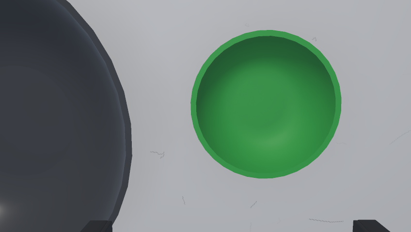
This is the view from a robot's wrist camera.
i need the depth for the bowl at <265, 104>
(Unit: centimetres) It's roughly 19.1cm from the lens.
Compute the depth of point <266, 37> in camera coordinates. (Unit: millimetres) Around 167mm.
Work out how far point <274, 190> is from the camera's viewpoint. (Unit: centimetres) That's 20.3cm.
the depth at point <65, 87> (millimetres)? Its depth is about 194mm.
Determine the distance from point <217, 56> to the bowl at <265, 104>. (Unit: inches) Around 1.8in.
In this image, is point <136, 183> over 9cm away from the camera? Yes.
